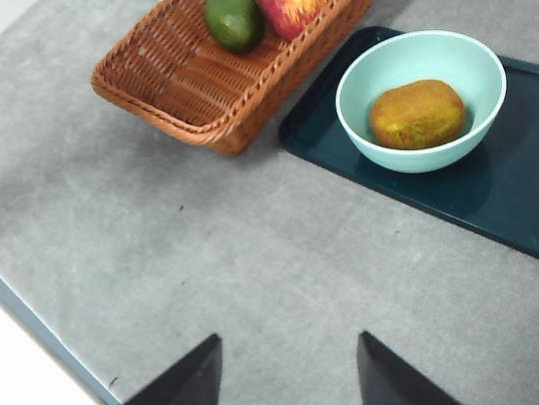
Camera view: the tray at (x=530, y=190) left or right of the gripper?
The tray at (x=530, y=190)? right.

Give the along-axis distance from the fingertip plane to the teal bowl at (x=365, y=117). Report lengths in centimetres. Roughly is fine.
Around 28 centimetres to go.

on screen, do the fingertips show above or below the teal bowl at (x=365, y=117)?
The fingertips appear below the teal bowl at (x=365, y=117) in the picture.

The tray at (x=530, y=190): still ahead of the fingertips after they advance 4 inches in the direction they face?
yes

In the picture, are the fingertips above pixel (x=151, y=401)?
Yes.

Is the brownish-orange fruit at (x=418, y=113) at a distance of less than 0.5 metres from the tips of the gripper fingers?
yes

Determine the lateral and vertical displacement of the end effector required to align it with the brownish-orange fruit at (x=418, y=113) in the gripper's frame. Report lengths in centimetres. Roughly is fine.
The gripper should go 10 centimetres right and 4 centimetres up.

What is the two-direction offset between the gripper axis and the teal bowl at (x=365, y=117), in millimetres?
The in-plane displacement from the gripper axis to the teal bowl at (x=365, y=117) amounts to 64 millimetres right and 31 millimetres up.

